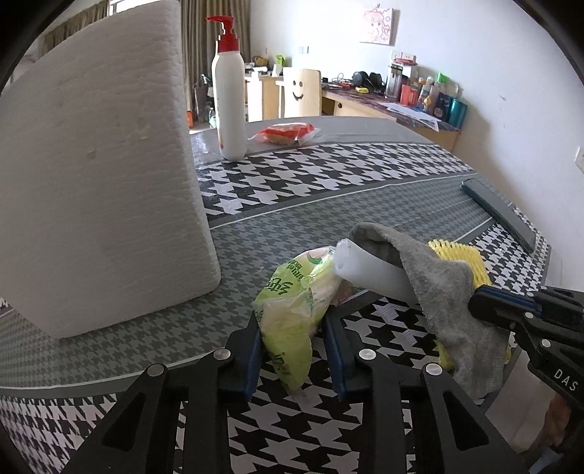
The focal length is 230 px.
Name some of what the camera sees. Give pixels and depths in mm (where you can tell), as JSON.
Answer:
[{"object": "houndstooth table", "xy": [328, 204], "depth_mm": 211}, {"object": "big white foam block", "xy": [98, 175]}, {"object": "red snack packet", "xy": [288, 131], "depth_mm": 290}, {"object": "sock", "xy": [438, 284], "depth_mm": 106}, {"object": "white pump bottle", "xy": [229, 109], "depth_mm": 213}, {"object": "green plastic tissue pack", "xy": [292, 313], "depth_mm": 98}]

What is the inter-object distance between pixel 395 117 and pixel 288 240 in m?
0.66

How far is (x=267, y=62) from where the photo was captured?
2.00 m

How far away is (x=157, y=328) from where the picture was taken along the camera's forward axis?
0.394ft

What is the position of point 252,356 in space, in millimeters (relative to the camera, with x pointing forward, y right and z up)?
(79, -16, -39)

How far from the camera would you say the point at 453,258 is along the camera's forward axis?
6.12 inches

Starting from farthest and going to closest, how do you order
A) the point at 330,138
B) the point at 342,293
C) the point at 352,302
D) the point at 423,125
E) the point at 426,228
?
1. the point at 423,125
2. the point at 330,138
3. the point at 426,228
4. the point at 352,302
5. the point at 342,293

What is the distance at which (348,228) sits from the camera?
190mm

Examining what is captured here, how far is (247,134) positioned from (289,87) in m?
0.93

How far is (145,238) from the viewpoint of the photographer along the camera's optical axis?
3.42 inches

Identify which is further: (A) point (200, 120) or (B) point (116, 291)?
(A) point (200, 120)

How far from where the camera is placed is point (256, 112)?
1.58 m

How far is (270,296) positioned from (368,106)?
80.6 cm

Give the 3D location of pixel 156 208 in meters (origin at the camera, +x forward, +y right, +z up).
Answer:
(0.080, -0.058, 0.019)

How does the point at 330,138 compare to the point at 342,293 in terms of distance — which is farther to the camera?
the point at 330,138

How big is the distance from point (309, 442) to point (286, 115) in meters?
1.39

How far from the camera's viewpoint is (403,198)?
0.751 ft

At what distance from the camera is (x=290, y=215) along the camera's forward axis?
196 millimetres
